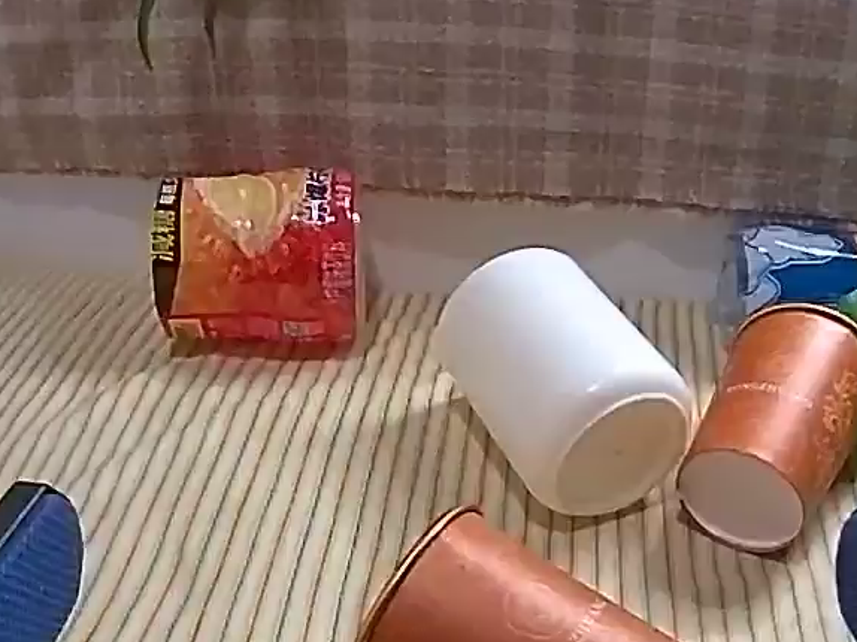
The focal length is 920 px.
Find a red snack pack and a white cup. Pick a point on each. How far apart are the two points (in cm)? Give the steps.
Red snack pack: at (260, 262), depth: about 40.6 cm
White cup: at (559, 375), depth: about 32.8 cm
Gap in the image plane: about 13.0 cm
Depth gap = 40.6 - 32.8 = 7.8 cm
Distance = sqrt(gap in the image plane^2 + depth gap^2) = sqrt(13.0^2 + 7.8^2) = 15.2 cm
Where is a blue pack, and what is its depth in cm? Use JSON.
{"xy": [842, 257], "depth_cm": 42.7}
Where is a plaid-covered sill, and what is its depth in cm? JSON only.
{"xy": [596, 55], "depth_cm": 43.1}
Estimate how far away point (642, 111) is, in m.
0.44
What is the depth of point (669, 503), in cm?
35.9
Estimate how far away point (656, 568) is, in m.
0.33
